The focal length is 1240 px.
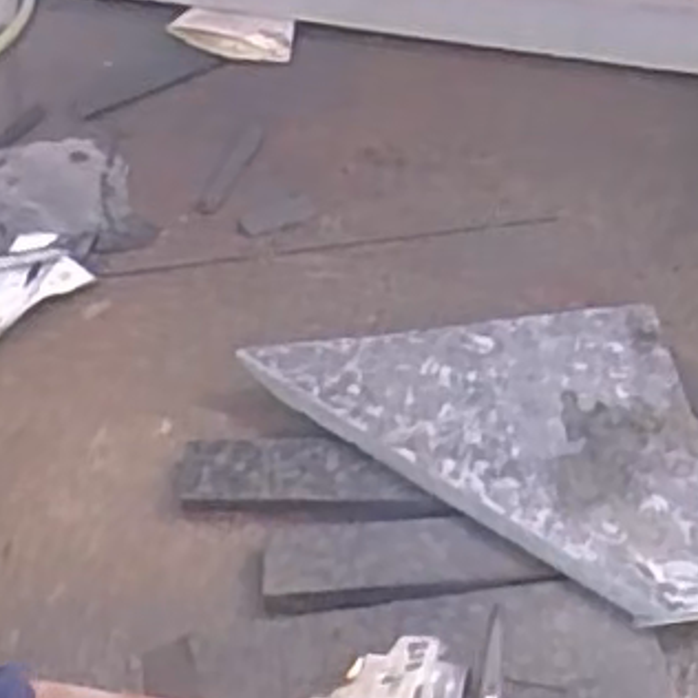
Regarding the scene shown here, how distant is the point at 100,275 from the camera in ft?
2.972

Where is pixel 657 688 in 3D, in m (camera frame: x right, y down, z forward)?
(0.166, 0.182, 0.642)

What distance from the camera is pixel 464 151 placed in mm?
976

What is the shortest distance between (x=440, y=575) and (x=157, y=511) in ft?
0.594

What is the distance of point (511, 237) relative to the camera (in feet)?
2.997

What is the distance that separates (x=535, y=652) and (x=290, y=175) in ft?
1.445

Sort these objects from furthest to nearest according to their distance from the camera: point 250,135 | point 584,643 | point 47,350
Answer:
point 250,135, point 47,350, point 584,643

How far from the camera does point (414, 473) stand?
0.734 metres

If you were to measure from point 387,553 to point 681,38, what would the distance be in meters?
0.533

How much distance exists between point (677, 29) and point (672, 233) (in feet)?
0.656

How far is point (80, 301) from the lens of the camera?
88.5 cm

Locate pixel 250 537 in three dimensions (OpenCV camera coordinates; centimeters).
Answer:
(-5.9, 11.3, 73.9)

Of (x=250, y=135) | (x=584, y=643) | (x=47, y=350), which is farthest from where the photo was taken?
(x=250, y=135)

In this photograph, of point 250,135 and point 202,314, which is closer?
point 202,314

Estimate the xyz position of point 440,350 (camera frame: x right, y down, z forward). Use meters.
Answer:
(0.058, 0.001, 0.788)

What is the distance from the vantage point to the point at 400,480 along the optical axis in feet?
2.432

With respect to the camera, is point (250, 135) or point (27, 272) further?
point (250, 135)

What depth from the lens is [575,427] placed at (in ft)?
2.451

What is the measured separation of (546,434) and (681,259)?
0.225 meters

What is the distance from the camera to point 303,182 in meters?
0.942

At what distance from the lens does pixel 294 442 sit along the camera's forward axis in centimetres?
77.1

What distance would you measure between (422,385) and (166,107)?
38.8 cm
